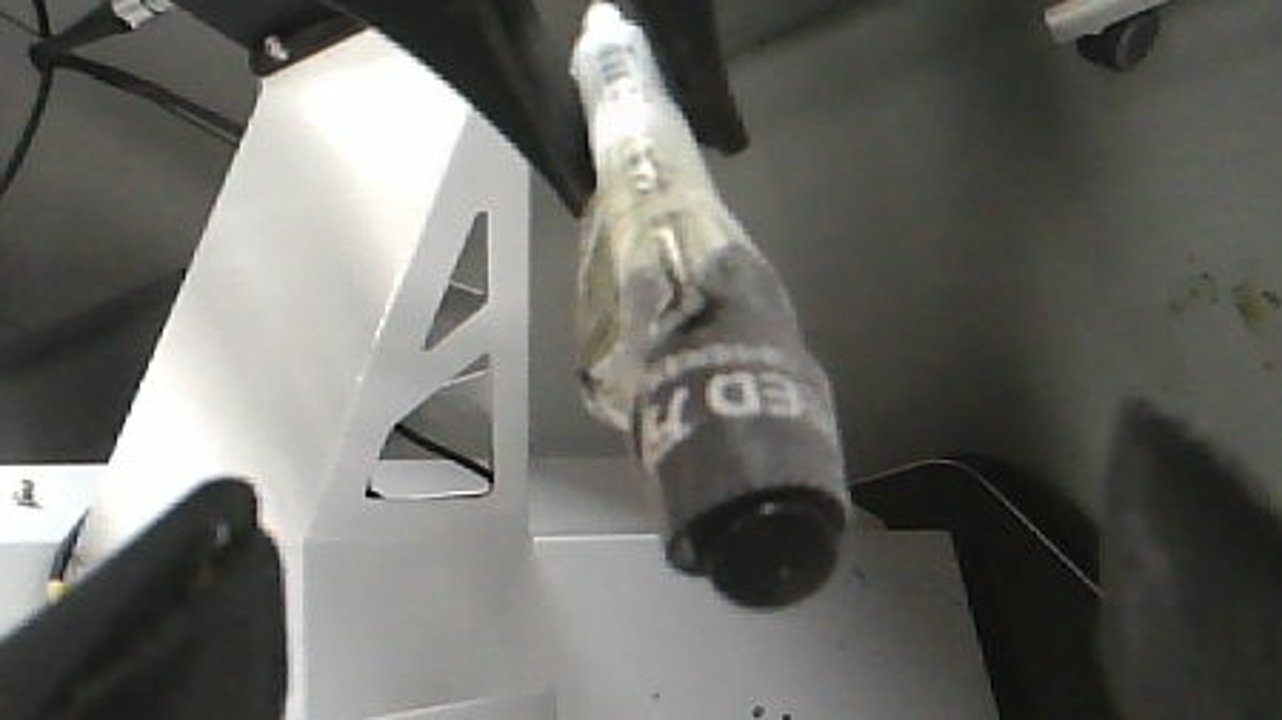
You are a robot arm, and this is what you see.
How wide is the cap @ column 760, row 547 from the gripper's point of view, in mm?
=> My estimate is 14 mm.
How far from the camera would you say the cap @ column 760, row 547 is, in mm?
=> I'd say 127 mm.
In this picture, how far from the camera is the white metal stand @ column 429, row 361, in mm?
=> Somewhere near 523 mm.
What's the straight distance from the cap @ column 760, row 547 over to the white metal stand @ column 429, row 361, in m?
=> Somewhere around 0.410 m.
